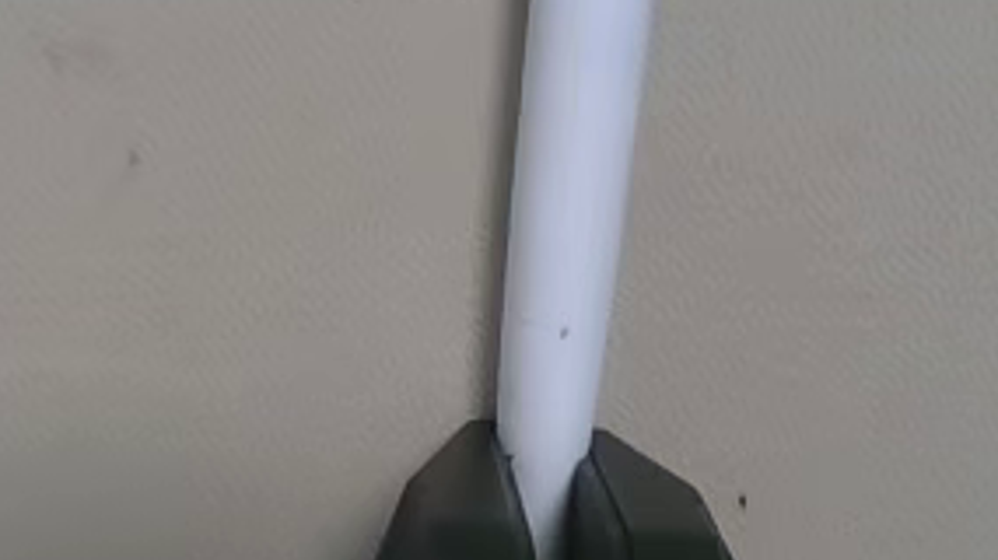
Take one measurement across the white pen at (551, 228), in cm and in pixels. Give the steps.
Real span: about 1.1 cm
Edge pixels: (505, 224), (620, 235)
Apparent span = sqrt((620 - 505)^2 + (235 - 224)^2) = 116 px
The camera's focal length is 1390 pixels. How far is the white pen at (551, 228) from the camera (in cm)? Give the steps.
Distance from the camera = focal length * real span / apparent span = 1390 * 1.1 / 116 = 13.2 cm
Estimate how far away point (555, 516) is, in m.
0.129
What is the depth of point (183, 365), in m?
0.134
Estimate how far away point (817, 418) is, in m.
0.137
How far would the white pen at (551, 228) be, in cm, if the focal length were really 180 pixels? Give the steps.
Distance from the camera = focal length * real span / apparent span = 180 * 1.1 / 116 = 1.7 cm
